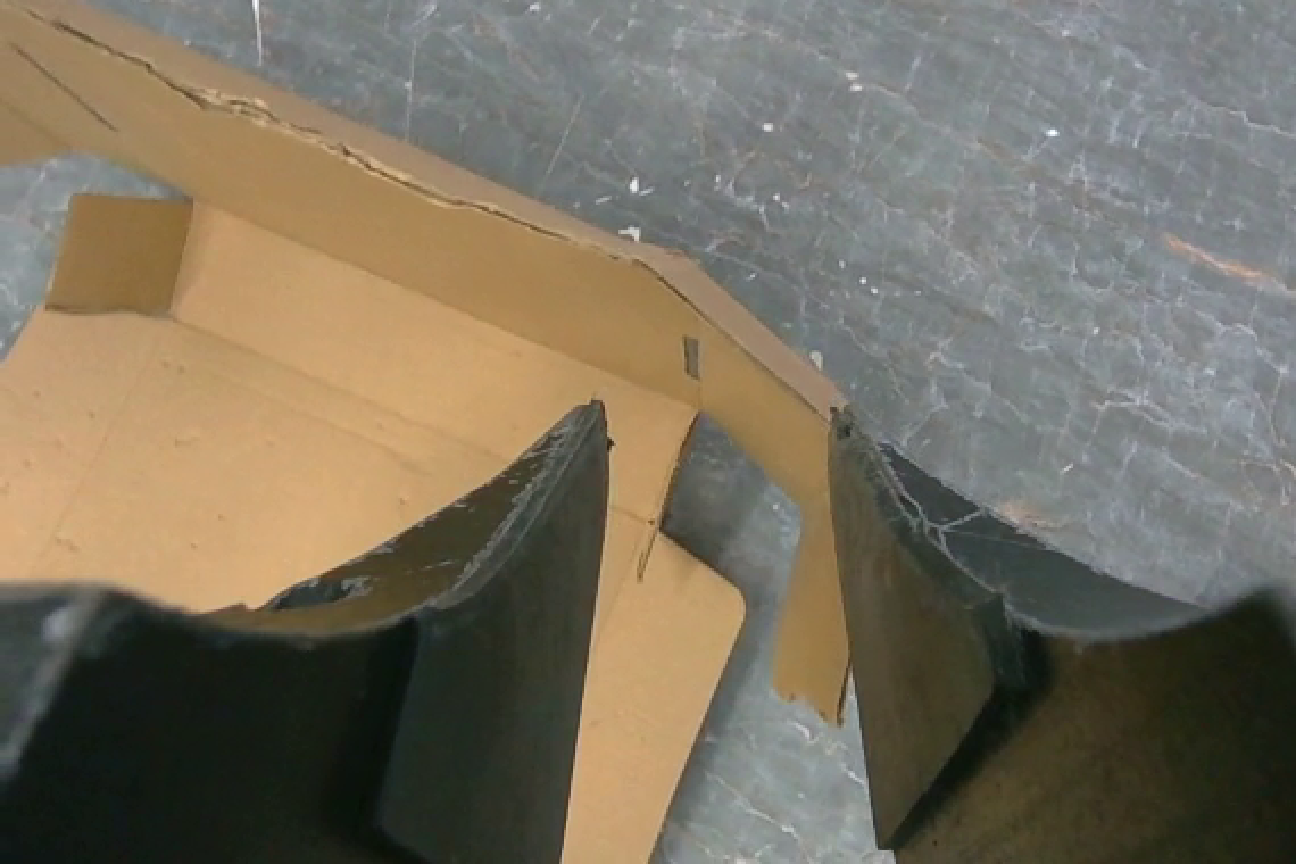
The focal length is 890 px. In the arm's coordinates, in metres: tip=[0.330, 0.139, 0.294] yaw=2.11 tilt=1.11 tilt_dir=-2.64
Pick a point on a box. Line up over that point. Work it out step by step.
Box: pixel (280, 362)
Where the gripper would land: (681, 487)
Offset right in the image ≈ -0.191 m
Offset up in the image ≈ 0.058 m
Image right, in the arm's axes = (cos(yaw), sin(yaw)) = (cos(2.11), sin(2.11)) = (-0.513, 0.858)
Image up, in the arm's axes = (-sin(yaw), cos(yaw)) = (-0.858, -0.513)
Move = offset right · image right + offset up · image up = -0.191 · (-0.513, 0.858) + 0.058 · (-0.858, -0.513) = (0.048, -0.194) m
New position = tip + move = (0.330, 0.139) + (0.048, -0.194) = (0.378, -0.055) m
Length of the move = √(0.048² + (-0.194)²) = 0.200 m
Lined up already (within 0.02 m)? 0.200 ≥ 0.02, so no
